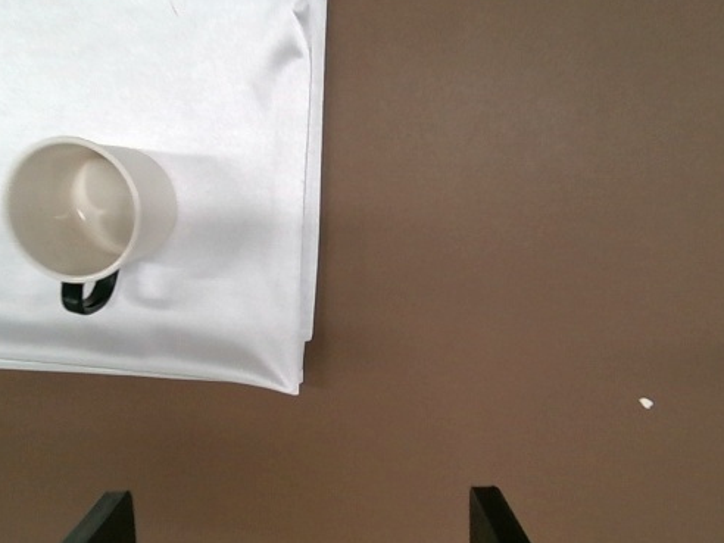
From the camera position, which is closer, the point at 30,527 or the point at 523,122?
the point at 523,122

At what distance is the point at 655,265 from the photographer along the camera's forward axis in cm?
44.7

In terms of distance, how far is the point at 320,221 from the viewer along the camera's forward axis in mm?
448

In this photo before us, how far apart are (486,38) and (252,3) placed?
0.564 feet

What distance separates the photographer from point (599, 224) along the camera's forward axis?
0.443 metres

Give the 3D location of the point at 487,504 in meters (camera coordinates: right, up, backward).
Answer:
(0.030, -0.056, -0.135)

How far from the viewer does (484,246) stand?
448 mm

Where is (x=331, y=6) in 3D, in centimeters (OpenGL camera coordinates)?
(-2.2, 19.4, -42.1)

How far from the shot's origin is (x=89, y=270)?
1.321 ft

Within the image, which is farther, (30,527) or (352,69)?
(30,527)

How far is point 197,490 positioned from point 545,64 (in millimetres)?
449

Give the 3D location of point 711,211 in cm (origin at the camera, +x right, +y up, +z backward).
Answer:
(26.5, 4.6, -43.9)

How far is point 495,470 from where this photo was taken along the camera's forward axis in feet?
1.575

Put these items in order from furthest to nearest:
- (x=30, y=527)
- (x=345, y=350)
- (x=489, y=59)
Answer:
(x=30, y=527)
(x=345, y=350)
(x=489, y=59)

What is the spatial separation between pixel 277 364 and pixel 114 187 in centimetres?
19.0

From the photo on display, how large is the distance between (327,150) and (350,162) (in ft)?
0.066

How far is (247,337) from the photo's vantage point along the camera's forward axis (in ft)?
1.486

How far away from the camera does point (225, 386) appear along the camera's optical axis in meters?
0.474

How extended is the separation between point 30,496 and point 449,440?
38.1 centimetres

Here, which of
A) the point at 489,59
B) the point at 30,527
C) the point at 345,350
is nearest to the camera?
the point at 489,59

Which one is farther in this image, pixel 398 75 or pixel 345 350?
pixel 345 350

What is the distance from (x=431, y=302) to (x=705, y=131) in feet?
0.779

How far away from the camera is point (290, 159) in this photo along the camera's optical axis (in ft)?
1.425
